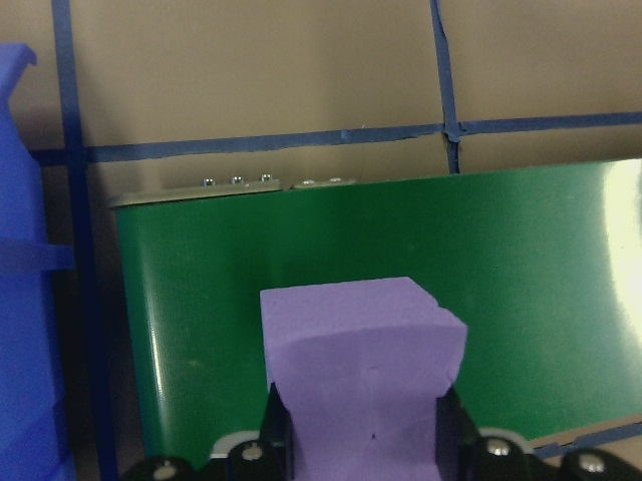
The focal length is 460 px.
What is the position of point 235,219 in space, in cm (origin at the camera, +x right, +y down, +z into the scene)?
(-4.3, -1.0, 22.2)

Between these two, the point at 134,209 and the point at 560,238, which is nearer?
the point at 134,209

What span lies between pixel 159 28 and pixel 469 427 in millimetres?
285

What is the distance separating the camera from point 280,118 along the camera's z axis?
30.2 cm

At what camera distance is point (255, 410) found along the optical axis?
220 mm

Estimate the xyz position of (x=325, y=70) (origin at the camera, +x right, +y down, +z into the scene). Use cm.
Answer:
(0.0, -11.4, 31.0)

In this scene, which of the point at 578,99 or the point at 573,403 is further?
the point at 578,99

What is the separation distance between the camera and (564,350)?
25.5cm

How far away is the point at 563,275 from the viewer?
0.258m

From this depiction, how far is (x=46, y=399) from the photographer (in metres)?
0.234

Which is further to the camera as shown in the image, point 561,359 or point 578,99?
point 578,99

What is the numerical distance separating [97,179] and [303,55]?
5.99 inches

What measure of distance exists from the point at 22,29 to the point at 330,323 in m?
0.270

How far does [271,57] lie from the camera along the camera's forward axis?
303 mm

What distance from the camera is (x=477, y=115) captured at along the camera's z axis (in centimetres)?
33.0

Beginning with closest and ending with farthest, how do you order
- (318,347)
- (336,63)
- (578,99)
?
1. (318,347)
2. (336,63)
3. (578,99)

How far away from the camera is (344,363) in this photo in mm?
136

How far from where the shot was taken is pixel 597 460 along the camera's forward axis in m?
0.102

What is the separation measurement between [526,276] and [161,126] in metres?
0.232

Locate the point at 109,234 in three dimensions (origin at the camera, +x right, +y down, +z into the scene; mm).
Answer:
(-129, -4, 278)

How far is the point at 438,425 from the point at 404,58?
257 mm

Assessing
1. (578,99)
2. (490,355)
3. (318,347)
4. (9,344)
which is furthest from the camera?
(578,99)

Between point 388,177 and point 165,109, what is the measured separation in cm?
15.0
